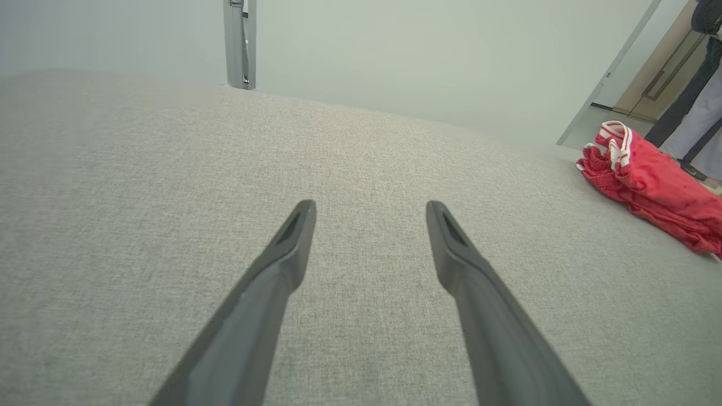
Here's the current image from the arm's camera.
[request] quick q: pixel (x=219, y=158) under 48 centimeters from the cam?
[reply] yes
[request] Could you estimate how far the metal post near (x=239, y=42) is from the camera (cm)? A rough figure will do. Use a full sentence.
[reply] From the viewpoint of this photo, the metal post near (x=239, y=42) is 59 centimeters away.
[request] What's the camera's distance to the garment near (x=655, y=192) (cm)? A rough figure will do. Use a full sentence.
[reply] The range from the camera to the garment near (x=655, y=192) is 33 centimeters.
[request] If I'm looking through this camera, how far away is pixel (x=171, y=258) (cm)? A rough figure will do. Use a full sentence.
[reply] Looking through the camera, pixel (x=171, y=258) is about 17 centimeters away.
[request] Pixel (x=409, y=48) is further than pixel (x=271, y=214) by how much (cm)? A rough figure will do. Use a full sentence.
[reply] Relative to the camera, pixel (x=409, y=48) is deeper than pixel (x=271, y=214) by 43 centimeters.
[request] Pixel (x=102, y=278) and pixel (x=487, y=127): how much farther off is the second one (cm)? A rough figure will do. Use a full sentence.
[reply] The distance from the camera to pixel (x=487, y=127) exceeds that to pixel (x=102, y=278) by 62 centimeters.
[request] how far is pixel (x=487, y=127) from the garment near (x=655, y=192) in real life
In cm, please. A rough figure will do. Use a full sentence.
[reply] The distance from the garment near (x=655, y=192) to pixel (x=487, y=127) is 48 centimeters.
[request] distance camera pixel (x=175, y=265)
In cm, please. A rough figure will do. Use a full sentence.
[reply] Looking through the camera, pixel (x=175, y=265) is about 17 centimeters away.
